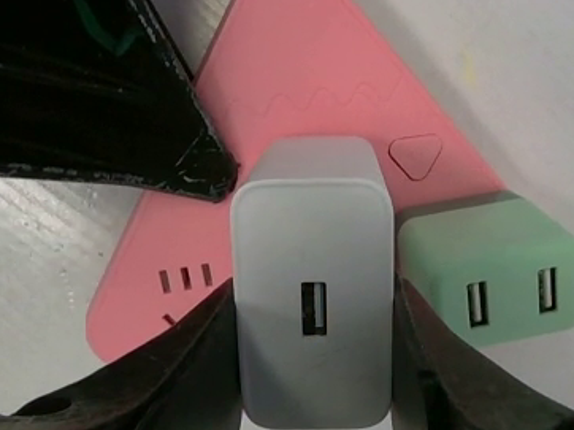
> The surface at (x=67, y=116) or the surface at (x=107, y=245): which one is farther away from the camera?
The surface at (x=107, y=245) lies farther out.
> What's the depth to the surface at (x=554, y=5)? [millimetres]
215 mm.
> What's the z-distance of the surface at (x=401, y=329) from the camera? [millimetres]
Roughly 111 mm.
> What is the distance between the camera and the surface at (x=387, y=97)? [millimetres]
Depth: 185 mm.
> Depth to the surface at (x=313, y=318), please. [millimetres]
119 mm, roughly.
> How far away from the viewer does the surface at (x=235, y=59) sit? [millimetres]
That's 184 mm.
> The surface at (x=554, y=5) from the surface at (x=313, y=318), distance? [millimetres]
My estimate is 162 mm.
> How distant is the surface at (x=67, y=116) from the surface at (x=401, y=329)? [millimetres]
Somewhere around 92 mm.
